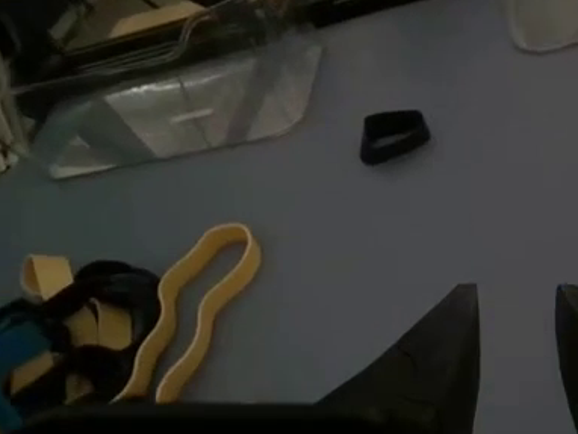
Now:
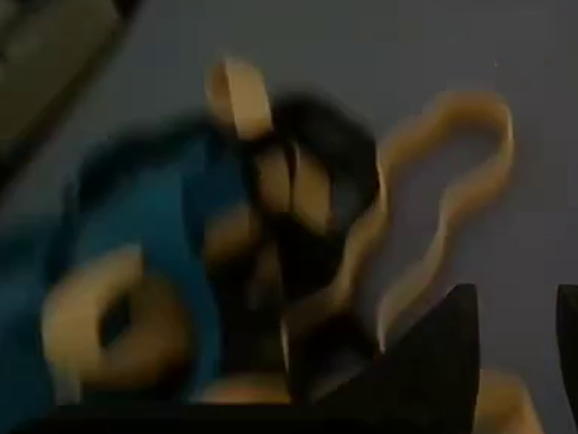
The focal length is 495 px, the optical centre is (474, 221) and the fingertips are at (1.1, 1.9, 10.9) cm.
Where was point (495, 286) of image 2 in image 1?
[254, 357]
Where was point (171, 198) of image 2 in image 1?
out of view
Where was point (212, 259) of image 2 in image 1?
[16, 393]
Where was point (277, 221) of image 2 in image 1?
[80, 355]
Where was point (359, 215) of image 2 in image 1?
[149, 332]
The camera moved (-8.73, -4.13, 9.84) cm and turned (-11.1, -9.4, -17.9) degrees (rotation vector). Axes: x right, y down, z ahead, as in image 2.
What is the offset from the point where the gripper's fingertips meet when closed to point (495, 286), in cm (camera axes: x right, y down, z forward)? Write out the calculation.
In image 1: (254, 357)
Lens distortion: small
With the camera's turn undone = (254, 357) rotated by (11.1, 9.4, 17.9) degrees = (334, 199)
Parallax in x = 334 − 495 = -161 px
Pixels from centre = 334 − 474 = -140 px
Depth = (focal length × move right − pixels from centre × move ahead) ÷ parallax = (495 × (-8.73) − (-140) × 9.84) ÷ (-161) = (-4321.35 − (-1377.6)) ÷ (-161) = -2943.75 ÷ (-161) = 18.3 cm
Right of the camera = (x − centre x) × depth ÷ focal length = (495 − 474) × 18.3 ÷ 495 = 0.8 cm
Down from the camera = (y − centre y) × depth ÷ focal length = (286 − 221) × 18.3 ÷ 495 = 2.4 cm
From the fingertips = (right, down, depth) − fingertips = (0.8, 2.4, 18.3) − (1.1, 1.9, 10.9) = (-0.3, 0.5, 7.4) cm
Between the fingers? no
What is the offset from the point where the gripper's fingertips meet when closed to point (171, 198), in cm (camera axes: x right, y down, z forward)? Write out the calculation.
In image 1: out of view, so can't triangulate
Depth by eye ≈ 14.7 cm
Right of the camera = (x − centre x) × depth ÷ focal length = (171 − 474) × 14.7 ÷ 495 = -9.0 cm
Down from the camera = (y − centre y) × depth ÷ focal length = (198 − 221) × 14.7 ÷ 495 = -0.7 cm
From the fingertips = (right, down, depth) − fingertips = (-9.0, -0.7, 14.7) − (1.1, 1.9, 10.9) = (-10.1, -2.6, 3.8) cm
Between the fingers? no
